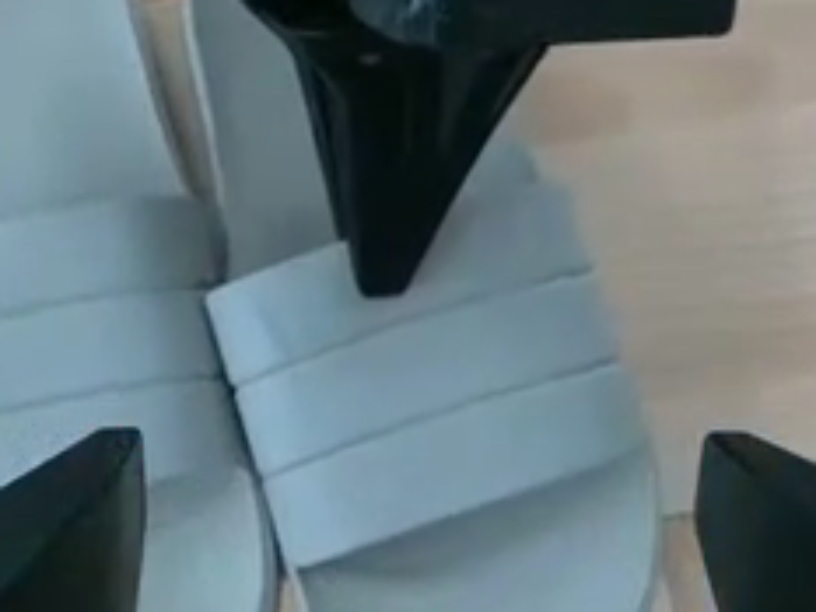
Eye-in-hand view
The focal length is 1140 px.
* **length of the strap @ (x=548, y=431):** 3.7 in
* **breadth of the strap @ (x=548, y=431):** 0.9 in
